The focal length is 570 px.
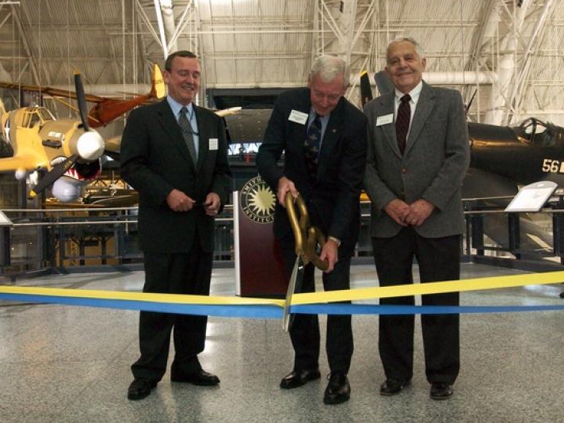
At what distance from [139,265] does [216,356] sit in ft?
19.6

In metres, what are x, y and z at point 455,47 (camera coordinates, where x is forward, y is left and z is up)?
(19.71, -6.09, 5.75)

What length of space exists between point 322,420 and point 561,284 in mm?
4461

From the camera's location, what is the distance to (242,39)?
1935 centimetres

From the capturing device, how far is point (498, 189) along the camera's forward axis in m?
8.31

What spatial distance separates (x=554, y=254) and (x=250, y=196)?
360cm

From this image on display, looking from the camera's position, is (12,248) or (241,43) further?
(241,43)

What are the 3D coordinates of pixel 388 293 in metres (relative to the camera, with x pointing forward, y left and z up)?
(1.71, -0.32, -0.25)

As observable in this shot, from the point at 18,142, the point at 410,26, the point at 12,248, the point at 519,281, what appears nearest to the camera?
the point at 519,281

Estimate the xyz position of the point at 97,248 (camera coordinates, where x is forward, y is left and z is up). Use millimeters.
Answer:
(10039, 3250, -650)

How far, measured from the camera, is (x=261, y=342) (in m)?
3.45

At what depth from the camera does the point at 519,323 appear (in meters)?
3.71

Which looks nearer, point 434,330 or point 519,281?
point 519,281

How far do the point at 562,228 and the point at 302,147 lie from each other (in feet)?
16.1

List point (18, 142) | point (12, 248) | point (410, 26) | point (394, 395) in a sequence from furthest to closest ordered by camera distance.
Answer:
point (410, 26), point (18, 142), point (12, 248), point (394, 395)

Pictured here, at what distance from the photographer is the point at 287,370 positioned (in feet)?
9.11

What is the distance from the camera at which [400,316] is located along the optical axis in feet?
7.97

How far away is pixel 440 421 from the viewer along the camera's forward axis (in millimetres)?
1984

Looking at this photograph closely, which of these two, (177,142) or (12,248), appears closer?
(177,142)

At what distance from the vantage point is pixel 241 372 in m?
2.74

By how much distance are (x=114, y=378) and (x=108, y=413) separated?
1.73 feet

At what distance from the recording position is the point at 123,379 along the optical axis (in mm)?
2655

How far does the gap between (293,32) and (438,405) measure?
55.6 feet
